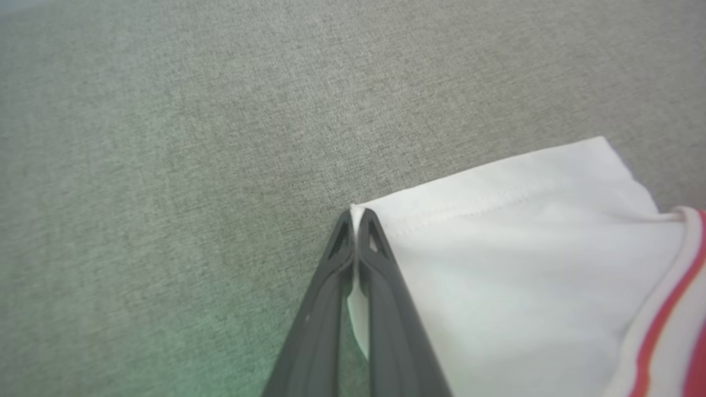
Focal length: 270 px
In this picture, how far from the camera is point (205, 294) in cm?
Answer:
Point (205, 294) sits about 8.8 cm away.
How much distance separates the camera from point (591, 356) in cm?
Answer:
Point (591, 356) sits about 9.1 cm away.
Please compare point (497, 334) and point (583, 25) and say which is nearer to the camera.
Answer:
The closer one is point (497, 334).
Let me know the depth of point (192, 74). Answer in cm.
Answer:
The depth is 10.5 cm.
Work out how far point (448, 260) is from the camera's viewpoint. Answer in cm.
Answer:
The depth is 9.8 cm.
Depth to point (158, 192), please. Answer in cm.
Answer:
About 9.4 cm from the camera.
